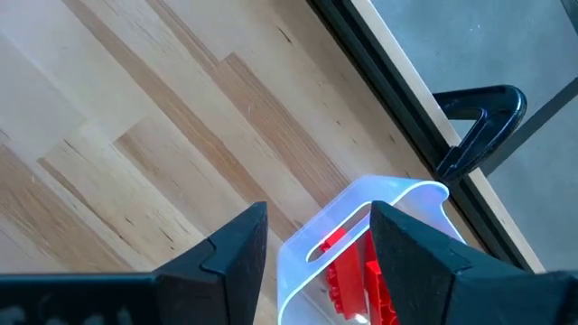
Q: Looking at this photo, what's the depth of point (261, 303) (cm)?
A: 25.6 centimeters
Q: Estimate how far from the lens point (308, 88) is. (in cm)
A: 24.1 centimeters
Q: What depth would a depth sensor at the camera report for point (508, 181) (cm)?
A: 136.6 centimeters
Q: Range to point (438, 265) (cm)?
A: 6.4 centimeters
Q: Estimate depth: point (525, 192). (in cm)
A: 139.8 centimeters
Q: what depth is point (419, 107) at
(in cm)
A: 24.1 centimeters
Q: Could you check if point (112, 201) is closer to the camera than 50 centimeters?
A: Yes
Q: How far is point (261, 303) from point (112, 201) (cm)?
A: 14.8 centimeters
